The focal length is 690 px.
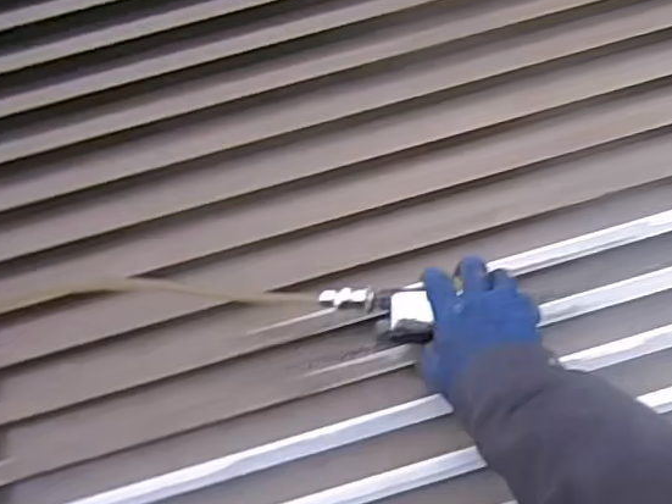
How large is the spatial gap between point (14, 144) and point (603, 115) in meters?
0.719

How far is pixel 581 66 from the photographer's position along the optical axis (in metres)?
0.879

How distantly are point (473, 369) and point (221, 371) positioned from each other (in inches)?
12.18

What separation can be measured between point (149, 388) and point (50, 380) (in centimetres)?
10.2

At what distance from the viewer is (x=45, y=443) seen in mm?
728

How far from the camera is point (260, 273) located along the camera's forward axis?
76.0cm

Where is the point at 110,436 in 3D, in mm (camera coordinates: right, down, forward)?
(-228, 187, 728)

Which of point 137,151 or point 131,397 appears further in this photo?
point 137,151

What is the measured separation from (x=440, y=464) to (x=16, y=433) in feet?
1.424

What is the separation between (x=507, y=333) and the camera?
22.29 inches

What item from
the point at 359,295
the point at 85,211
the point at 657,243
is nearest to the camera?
the point at 359,295

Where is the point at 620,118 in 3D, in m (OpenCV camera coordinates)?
(0.362, -0.169, 0.842)

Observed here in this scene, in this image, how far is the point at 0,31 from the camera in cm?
86.8

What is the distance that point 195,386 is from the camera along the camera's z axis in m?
0.751

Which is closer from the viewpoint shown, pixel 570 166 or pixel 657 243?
pixel 657 243

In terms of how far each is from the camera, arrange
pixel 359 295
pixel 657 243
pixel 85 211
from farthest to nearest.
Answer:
pixel 85 211 → pixel 657 243 → pixel 359 295

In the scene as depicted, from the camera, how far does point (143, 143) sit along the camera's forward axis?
873 millimetres

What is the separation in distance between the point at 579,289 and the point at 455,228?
183mm

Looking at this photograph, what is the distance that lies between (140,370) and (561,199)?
0.532 meters

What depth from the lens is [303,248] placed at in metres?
0.792

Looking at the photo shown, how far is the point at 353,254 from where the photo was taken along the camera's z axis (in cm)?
80.9

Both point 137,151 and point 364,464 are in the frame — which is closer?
point 364,464

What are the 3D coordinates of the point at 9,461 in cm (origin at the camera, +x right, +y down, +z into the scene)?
(-32.3, 20.8, 72.1)
